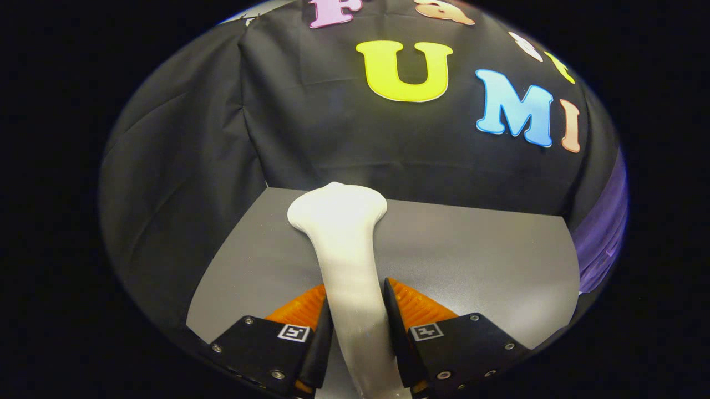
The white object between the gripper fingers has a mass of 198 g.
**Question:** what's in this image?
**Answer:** A fisheye view of a two-fingered gripper around a long white object with a wide, rounded end, over a grey surface with black fabric and colourful letters behind it.

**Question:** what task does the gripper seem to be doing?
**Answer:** It seems to be grasping or handling a long white object over a grey surface.

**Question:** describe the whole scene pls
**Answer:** A gripper with black and orange fingers is closed around a long white object with a flared, rounded end, above a plain grey surface. Black fabric hangs behind it with colourful letters on it, including a yellow U, a blue M and an orange I. There's something purple at the right edge, and the fisheye view is ringed in black.

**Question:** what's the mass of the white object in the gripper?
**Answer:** The white object's mass is 198 g.

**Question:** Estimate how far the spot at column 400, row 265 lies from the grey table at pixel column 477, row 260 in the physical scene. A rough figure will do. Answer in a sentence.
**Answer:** I'd say 10 cm.

